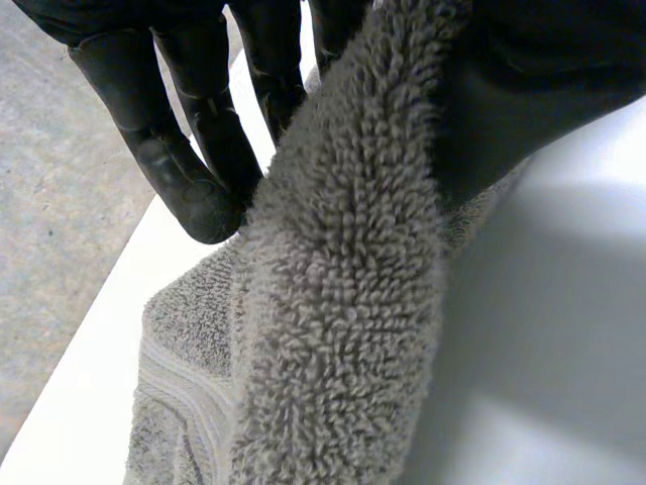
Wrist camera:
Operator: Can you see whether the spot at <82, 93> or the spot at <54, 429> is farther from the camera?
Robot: The spot at <82, 93> is further away.
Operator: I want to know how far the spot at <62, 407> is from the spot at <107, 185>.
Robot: They're about 322mm apart.
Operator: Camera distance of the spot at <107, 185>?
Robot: The spot at <107, 185> sits about 614mm away.
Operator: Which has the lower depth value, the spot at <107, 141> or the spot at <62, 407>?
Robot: The spot at <62, 407>, I think.
